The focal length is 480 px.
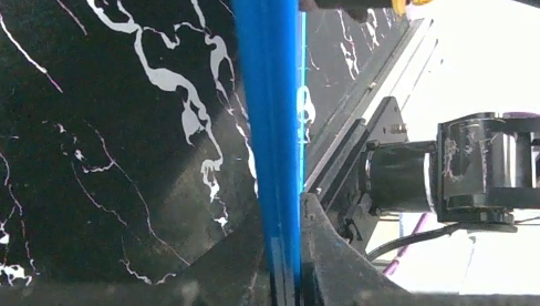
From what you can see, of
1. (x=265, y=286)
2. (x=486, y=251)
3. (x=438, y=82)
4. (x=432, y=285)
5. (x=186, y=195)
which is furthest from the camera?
(x=486, y=251)

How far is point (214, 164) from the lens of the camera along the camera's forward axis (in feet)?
0.91

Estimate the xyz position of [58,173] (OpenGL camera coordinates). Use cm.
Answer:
(-8.7, -0.8, -20.1)

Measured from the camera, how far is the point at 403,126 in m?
0.51

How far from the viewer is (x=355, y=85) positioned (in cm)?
43.9

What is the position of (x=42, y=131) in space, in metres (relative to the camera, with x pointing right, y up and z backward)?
(-0.091, 0.009, -0.197)

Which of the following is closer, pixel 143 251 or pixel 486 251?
pixel 143 251

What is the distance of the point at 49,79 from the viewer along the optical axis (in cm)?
20.0

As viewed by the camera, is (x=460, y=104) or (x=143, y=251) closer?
(x=143, y=251)

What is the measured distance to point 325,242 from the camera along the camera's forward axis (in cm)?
10.1

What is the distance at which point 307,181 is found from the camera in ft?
1.19

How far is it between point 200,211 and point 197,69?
0.08 m

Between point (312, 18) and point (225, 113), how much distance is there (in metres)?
0.14

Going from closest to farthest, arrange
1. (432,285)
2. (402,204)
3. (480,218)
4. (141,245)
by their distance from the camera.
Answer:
(141,245) → (480,218) → (402,204) → (432,285)

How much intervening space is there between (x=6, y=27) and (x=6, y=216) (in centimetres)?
7.2

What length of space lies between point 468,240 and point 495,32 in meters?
0.31

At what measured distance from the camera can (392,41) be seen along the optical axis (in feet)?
1.72

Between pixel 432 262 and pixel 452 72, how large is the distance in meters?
0.27

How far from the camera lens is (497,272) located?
2.596ft

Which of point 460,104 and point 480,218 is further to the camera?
point 460,104

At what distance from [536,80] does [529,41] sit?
57 millimetres

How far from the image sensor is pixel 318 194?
14.28 inches

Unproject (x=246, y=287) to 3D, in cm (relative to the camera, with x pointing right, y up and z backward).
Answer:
(-0.4, -2.1, -7.7)
